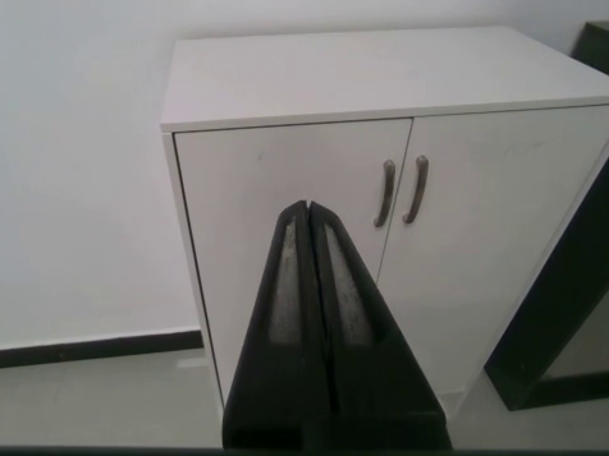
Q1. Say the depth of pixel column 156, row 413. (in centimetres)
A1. 96.5 cm.

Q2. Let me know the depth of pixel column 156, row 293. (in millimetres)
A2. 945 mm.

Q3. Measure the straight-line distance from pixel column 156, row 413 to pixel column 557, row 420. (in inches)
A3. 37.6 in.

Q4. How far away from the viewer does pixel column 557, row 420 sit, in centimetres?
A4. 104.6 cm.

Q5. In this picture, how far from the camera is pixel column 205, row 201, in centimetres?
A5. 46.3 cm.

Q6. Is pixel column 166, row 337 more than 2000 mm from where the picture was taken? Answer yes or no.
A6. No.

